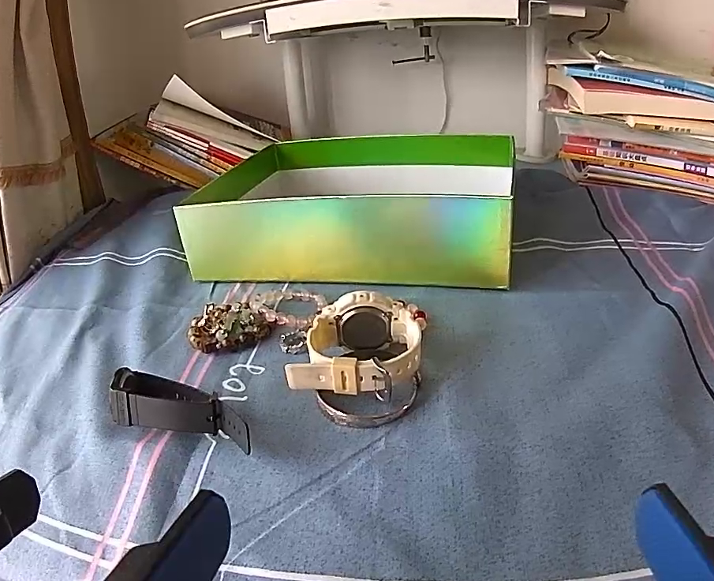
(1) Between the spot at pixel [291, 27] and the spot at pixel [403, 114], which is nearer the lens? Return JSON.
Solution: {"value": "spot at pixel [291, 27]"}
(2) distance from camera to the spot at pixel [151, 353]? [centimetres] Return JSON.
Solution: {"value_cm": 33.7}
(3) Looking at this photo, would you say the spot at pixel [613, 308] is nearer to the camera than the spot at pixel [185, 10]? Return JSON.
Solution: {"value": true}
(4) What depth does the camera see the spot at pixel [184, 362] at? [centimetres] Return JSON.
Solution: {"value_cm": 32.3}
